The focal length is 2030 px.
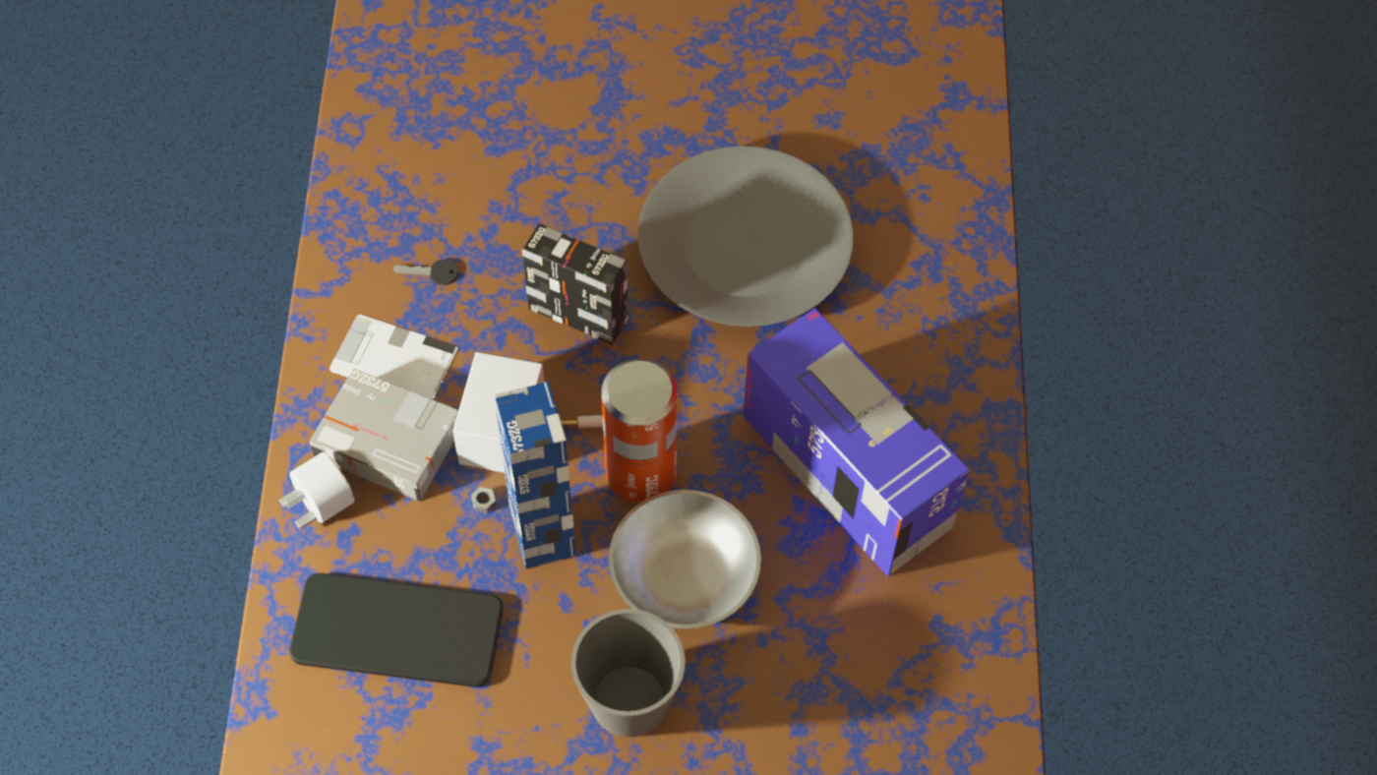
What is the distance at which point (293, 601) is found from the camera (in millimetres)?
1482

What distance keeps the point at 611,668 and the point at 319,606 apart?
0.22 metres

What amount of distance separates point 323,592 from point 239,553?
967mm

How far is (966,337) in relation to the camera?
159.8 centimetres

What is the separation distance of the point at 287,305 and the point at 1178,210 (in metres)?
1.16

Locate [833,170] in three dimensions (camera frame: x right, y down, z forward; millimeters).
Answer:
(119, -179, 1674)

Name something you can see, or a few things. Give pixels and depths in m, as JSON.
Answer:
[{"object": "box", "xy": [386, 434], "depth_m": 1.518}]

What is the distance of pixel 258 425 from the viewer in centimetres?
248.9

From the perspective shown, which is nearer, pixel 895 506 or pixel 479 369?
pixel 895 506

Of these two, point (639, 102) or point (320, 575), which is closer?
point (320, 575)

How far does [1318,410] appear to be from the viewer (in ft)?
8.26

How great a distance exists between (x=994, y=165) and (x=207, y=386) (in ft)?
3.95

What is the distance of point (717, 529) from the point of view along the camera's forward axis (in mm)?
1501

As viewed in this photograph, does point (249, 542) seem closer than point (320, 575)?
No

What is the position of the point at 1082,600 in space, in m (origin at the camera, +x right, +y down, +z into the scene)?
(0.463, 0.250, 2.389)

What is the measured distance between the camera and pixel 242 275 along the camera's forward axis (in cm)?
259.4

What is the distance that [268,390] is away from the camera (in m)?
2.51

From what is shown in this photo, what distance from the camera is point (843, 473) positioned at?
145.4 cm
